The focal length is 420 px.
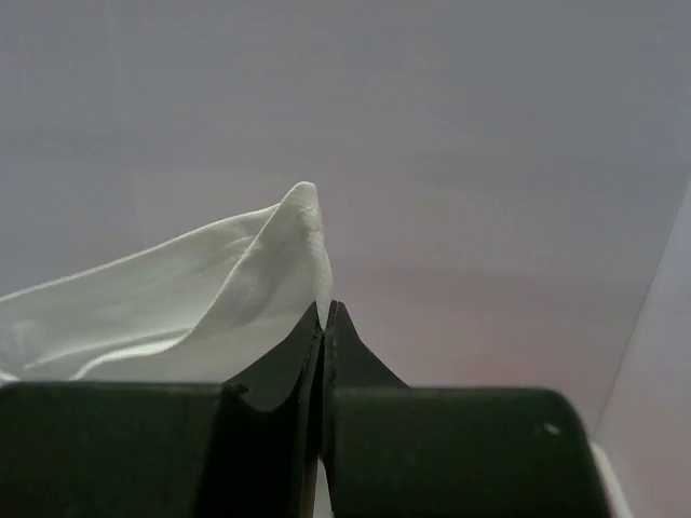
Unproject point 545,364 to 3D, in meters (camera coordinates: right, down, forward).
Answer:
(0.331, 0.163, 0.695)

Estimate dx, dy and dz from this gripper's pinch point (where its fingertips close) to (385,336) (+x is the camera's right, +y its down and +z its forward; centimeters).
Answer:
(7.5, 10.4, 57.4)

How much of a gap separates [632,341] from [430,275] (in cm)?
32.9

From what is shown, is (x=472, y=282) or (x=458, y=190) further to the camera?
(x=472, y=282)

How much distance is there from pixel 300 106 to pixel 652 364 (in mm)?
617

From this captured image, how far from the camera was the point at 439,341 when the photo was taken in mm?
711

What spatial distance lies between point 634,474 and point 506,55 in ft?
2.03

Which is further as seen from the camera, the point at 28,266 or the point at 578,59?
the point at 28,266

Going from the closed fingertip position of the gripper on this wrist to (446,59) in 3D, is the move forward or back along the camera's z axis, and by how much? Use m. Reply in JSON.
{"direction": "forward", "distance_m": 0.380}

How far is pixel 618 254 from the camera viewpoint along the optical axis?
1.974 ft

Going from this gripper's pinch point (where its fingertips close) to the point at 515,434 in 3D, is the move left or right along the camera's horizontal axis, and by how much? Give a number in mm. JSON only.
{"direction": "right", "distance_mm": 19}

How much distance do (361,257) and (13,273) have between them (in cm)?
68.1

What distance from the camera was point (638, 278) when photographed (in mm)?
613

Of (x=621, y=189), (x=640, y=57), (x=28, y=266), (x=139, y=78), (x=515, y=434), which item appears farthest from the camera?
(x=28, y=266)

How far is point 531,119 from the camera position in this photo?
542 mm

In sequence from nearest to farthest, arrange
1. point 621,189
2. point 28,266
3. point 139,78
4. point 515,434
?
point 515,434 < point 621,189 < point 139,78 < point 28,266

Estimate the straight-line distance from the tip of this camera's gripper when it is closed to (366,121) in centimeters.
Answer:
48.3

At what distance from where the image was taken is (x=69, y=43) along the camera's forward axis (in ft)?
1.99

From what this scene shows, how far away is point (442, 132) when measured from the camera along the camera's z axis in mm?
568

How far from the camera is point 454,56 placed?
0.53m

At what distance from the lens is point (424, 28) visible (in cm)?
52.0

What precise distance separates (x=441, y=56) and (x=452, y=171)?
0.15 m

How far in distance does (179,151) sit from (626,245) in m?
0.67

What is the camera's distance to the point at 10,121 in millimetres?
674

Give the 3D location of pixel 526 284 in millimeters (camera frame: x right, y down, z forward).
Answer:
(277, 29, 646)

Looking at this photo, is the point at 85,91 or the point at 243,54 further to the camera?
the point at 85,91

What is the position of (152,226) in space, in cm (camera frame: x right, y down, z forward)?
(-32.7, -6.7, 71.2)
